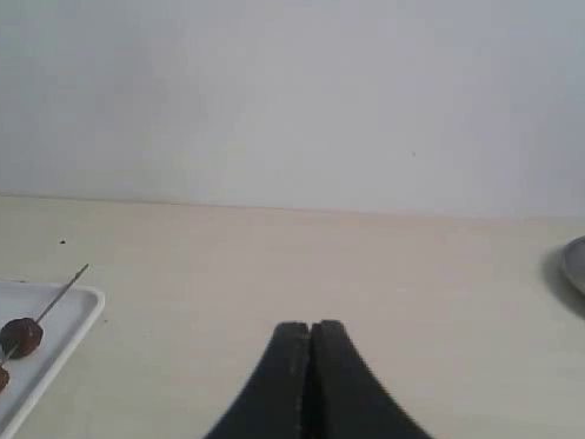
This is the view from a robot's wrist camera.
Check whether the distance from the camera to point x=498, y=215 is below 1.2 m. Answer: Yes.
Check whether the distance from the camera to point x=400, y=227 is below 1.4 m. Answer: Yes.
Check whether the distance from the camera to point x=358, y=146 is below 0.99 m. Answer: Yes.
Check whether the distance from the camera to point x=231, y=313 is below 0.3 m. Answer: No.
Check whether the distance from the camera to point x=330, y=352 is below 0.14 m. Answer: Yes.
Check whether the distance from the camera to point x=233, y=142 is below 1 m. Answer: Yes.
